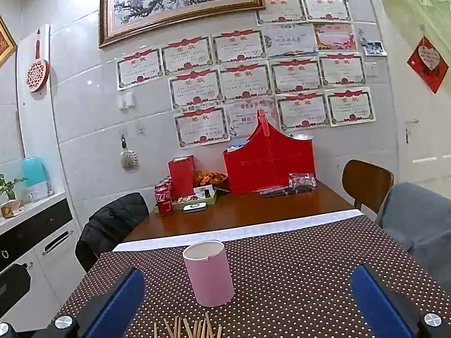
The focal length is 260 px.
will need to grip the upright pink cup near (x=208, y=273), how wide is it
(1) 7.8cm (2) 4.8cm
(1)
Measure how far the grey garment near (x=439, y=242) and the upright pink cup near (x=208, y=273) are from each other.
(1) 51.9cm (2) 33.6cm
(1)
